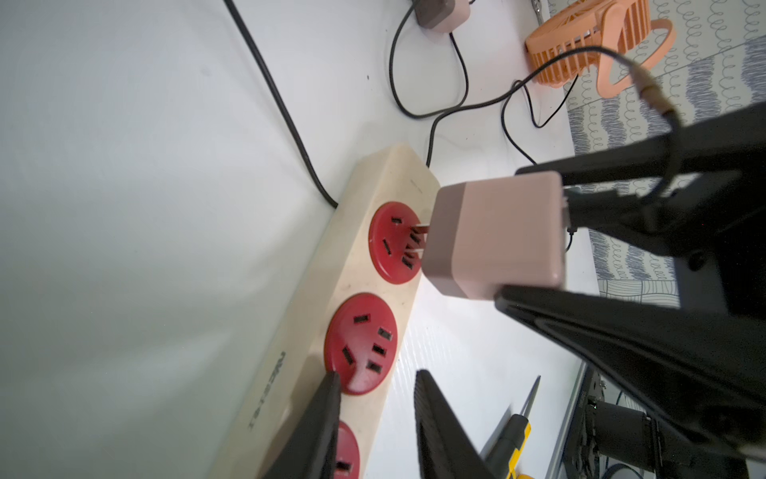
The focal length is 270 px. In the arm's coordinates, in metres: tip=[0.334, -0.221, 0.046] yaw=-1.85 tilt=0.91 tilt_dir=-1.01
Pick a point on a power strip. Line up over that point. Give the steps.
Power strip: at (392, 175)
Going straight down, the gripper lands at: (365, 379)
Gap right in the image ~ 0.017 m
Gap up in the image ~ 0.080 m
Image right, in the arm's axes = (cos(yaw), sin(yaw)) = (cos(-1.85), sin(-1.85)) = (-0.276, -0.961)
Image up, in the arm's axes = (-sin(yaw), cos(yaw)) = (0.961, -0.276)
Move = gap right * image right + gap up * image up = 0.017 * (-0.276, -0.961) + 0.080 * (0.961, -0.276) = (0.072, -0.038) m
New position = tip + move = (0.334, -0.221) + (0.072, -0.038) = (0.406, -0.259) m
Distance to move = sqrt(0.072**2 + (-0.038)**2) = 0.081 m
Lined up before the move (within 0.02 m)? 0.081 >= 0.02, so no
